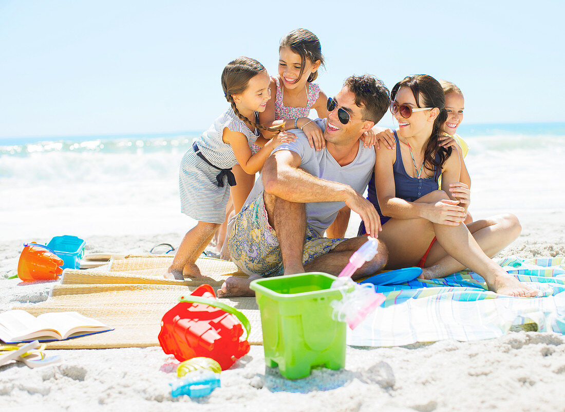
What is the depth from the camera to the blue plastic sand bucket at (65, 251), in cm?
400.0
